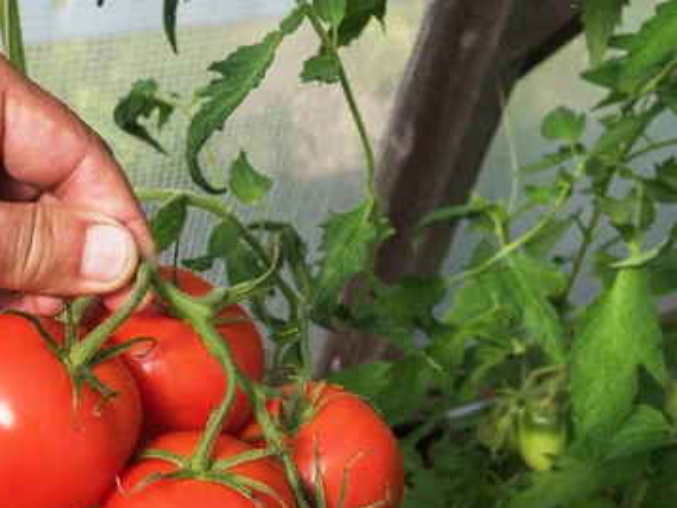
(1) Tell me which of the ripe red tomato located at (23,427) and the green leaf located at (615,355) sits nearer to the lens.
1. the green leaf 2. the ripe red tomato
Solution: 2. the ripe red tomato
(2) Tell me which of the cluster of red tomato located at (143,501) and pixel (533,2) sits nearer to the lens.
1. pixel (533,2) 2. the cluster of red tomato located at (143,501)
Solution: 2. the cluster of red tomato located at (143,501)
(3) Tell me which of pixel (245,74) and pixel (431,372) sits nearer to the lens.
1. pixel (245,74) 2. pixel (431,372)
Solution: 1. pixel (245,74)
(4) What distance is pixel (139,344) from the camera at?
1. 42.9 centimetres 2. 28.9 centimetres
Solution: 1. 42.9 centimetres
